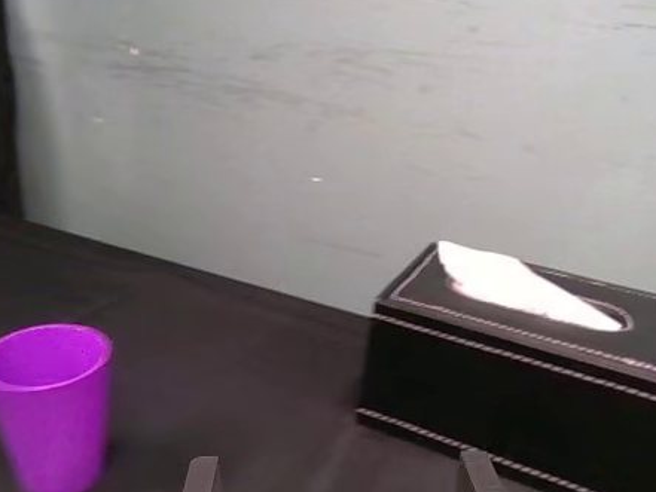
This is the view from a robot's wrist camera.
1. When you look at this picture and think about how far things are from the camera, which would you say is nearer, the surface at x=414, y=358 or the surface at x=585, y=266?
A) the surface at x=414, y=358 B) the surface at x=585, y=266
A
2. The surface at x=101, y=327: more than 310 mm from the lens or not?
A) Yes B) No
A
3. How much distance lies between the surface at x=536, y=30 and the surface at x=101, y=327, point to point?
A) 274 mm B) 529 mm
B
